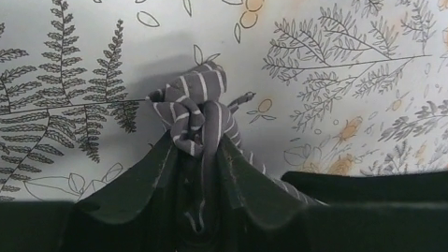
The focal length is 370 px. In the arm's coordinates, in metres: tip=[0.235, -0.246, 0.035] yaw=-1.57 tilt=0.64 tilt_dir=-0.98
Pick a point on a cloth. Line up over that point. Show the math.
Cloth: at (187, 107)
Going straight down, the gripper lands at: (174, 118)
Error right in the image: about -0.004 m
Error up in the image: about 0.017 m
Image right, in the arm's axes = (cos(yaw), sin(yaw)) = (cos(-1.57), sin(-1.57)) = (0.001, -1.000)
Image up, in the arm's axes = (-sin(yaw), cos(yaw)) = (1.000, 0.001)
Move = error right * image right + error up * image up = -0.004 * (0.001, -1.000) + 0.017 * (1.000, 0.001) = (0.017, 0.004) m
Target = tip + move = (0.235, -0.246) + (0.017, 0.004) = (0.252, -0.242) m
Distance to move = sqrt(0.017^2 + 0.004^2) = 0.017 m
Already lined up (within 0.02 m)? 0.017 < 0.02, so yes
